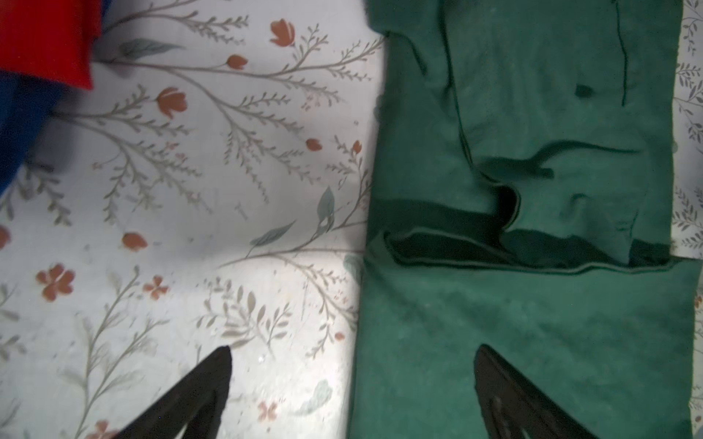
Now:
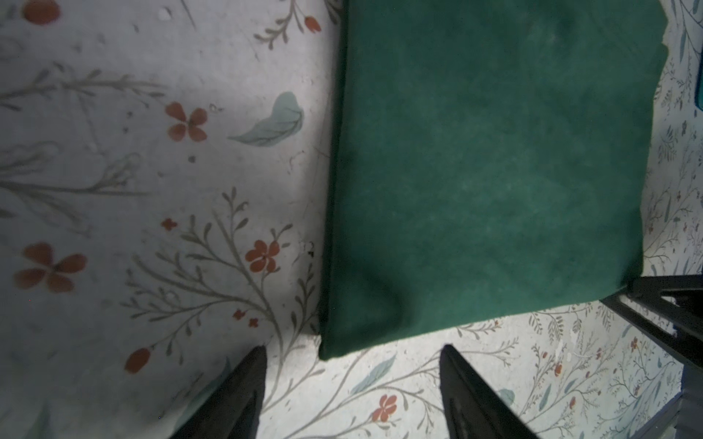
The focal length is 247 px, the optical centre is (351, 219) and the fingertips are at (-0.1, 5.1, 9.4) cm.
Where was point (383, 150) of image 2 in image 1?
[378, 426]
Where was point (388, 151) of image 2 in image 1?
[382, 426]
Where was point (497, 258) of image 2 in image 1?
out of view
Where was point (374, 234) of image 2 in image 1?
out of view
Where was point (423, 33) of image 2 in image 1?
[414, 344]
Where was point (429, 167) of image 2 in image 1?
[421, 424]
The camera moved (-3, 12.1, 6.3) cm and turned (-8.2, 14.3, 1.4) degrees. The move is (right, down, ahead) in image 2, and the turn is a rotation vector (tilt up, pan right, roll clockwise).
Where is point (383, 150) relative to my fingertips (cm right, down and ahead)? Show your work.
In image 1: (378, 426)
Lens distortion: small, but non-square pixels can throw off triangulation
Depth ≈ 10.4 cm
Right of the camera ≈ 1.3 cm
Down from the camera ≈ -2.7 cm
From the fingertips = (right, down, depth) - fingertips = (1.3, -2.7, 10.4) - (-0.1, 5.1, 9.4) = (1.4, -7.8, 1.0) cm
Would closing now pinch that exact spot? no
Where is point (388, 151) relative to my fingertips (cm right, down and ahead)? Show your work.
In image 1: (382, 426)
Lens distortion: small, but non-square pixels can throw off triangulation
Depth ≈ 10.4 cm
Right of the camera ≈ 1.6 cm
Down from the camera ≈ -2.7 cm
From the fingertips = (right, down, depth) - fingertips = (1.6, -2.7, 10.4) - (-0.1, 5.1, 9.4) = (1.7, -7.8, 1.0) cm
Would closing now pinch that exact spot? no
